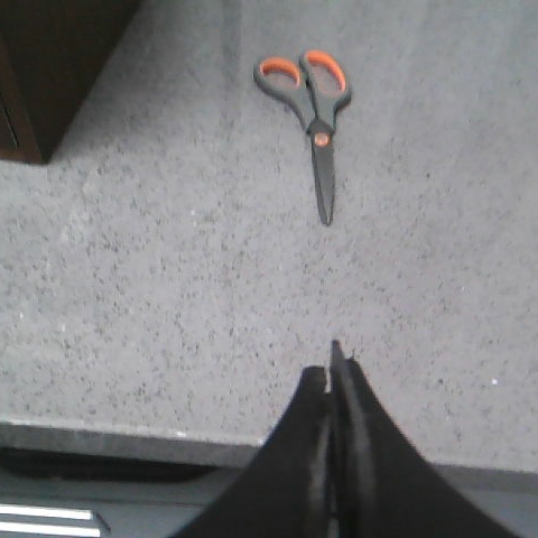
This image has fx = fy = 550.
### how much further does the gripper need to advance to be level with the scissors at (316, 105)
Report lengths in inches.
Looks like 13.9in.

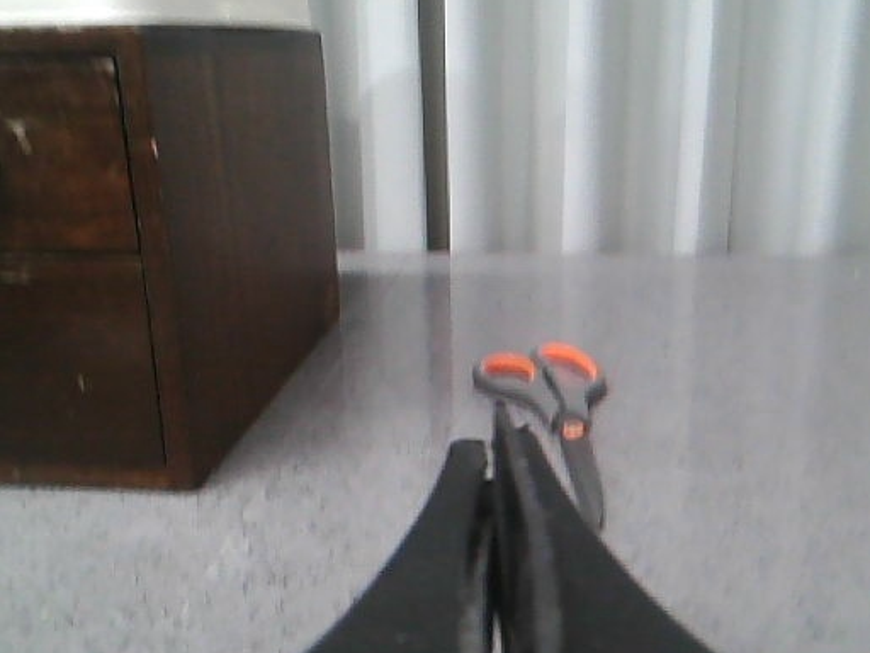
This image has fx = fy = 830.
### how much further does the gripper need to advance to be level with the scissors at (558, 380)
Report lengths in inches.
Looks like 13.7in.

